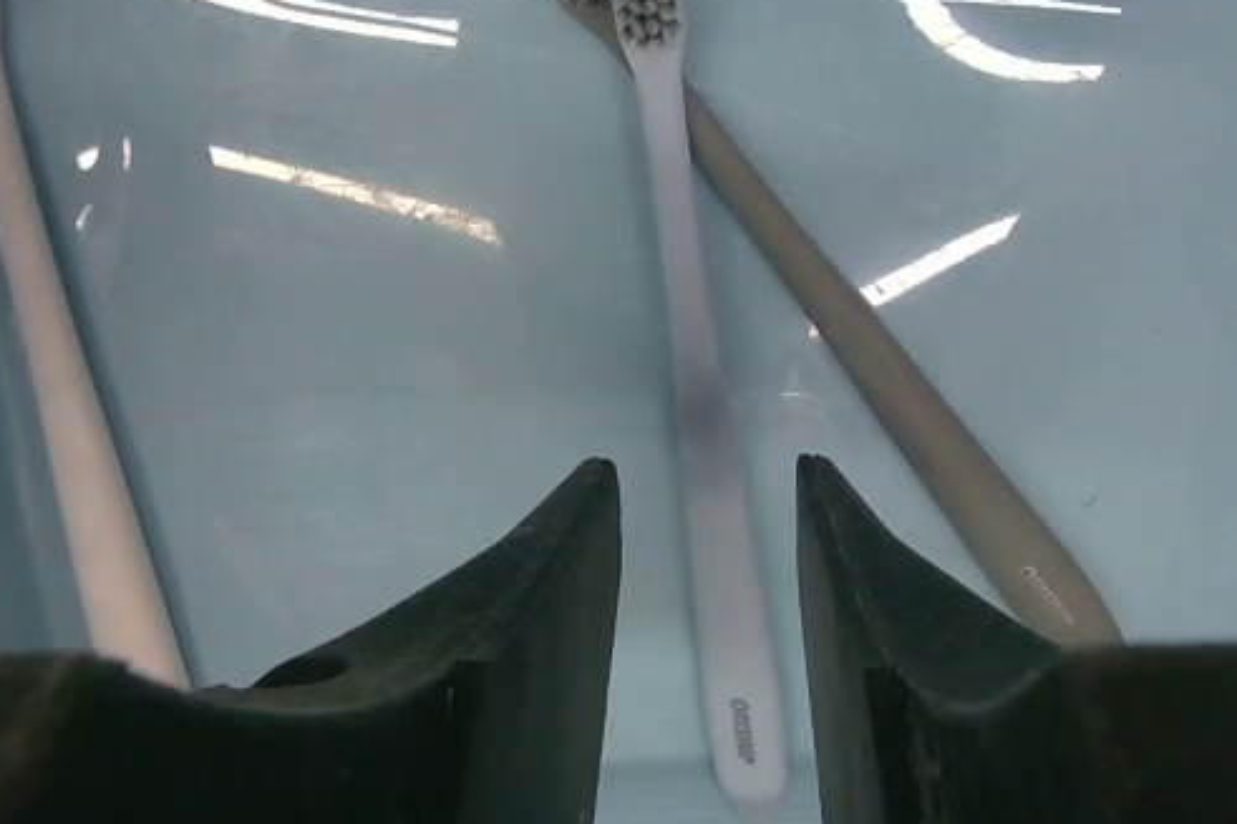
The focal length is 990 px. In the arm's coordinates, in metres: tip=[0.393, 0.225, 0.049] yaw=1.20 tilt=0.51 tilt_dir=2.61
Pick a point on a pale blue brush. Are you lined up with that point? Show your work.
Pale blue brush: pixel (691, 374)
Spot straight below the gripper: (700, 411)
Error right in the image ≈ -0.002 m
Error up in the image ≈ 0.007 m
Image right, in the arm's axes = (cos(yaw), sin(yaw)) = (cos(1.20), sin(1.20)) = (0.362, 0.932)
Image up, in the arm's axes = (-sin(yaw), cos(yaw)) = (-0.932, 0.362)
Move = error right · image right + error up · image up = -0.002 · (0.362, 0.932) + 0.007 · (-0.932, 0.362) = (-0.007, 0.001) m
New position = tip + move = (0.393, 0.225) + (-0.007, 0.001) = (0.386, 0.226) m
Length of the move = √((-0.007)² + 0.001²) = 0.007 m
Lined up (within 0.02 m)? 0.007 < 0.02, so yes
